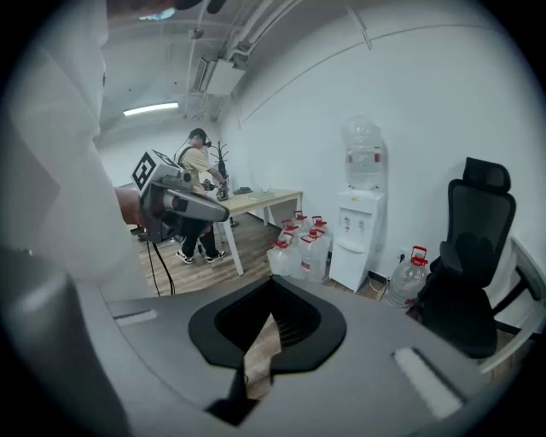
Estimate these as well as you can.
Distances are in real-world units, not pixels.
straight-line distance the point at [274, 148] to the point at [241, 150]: 1.28 m
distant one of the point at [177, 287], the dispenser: The point at [177, 287]
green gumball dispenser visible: 0
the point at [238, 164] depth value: 2.98 m
